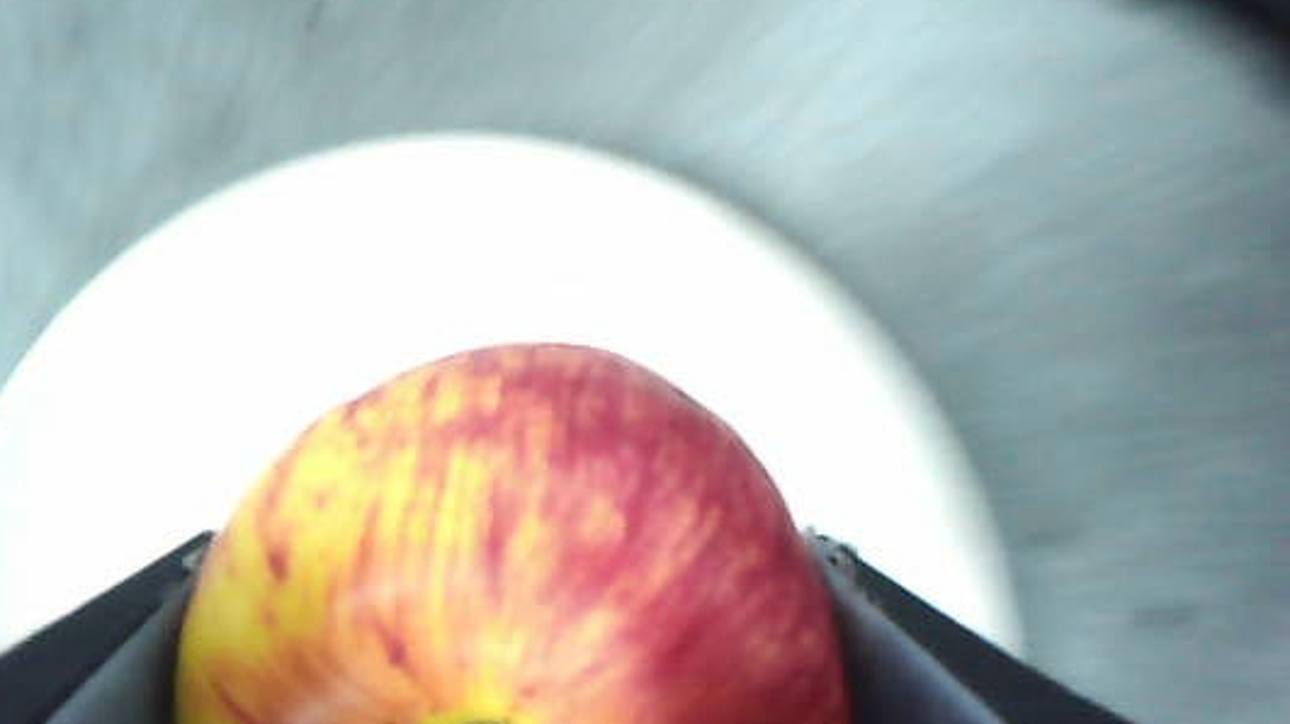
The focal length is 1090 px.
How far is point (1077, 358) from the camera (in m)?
0.22
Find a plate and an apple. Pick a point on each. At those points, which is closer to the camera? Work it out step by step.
Plate: at (363, 261), depth ≈ 22.6 cm
Apple: at (516, 606), depth ≈ 9.0 cm
Comparison: 9.0 < 22.6
Closer to the camera: apple
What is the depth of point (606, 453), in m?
0.10
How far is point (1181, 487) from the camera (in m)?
0.21
